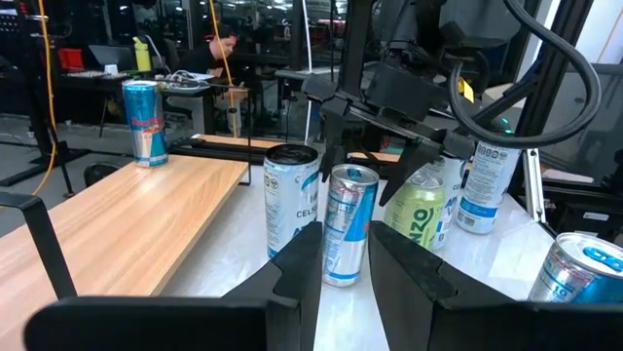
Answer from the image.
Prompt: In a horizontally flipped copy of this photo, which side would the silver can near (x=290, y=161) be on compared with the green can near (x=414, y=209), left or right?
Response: right

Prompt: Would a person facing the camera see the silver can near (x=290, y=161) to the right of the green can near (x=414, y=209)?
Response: yes

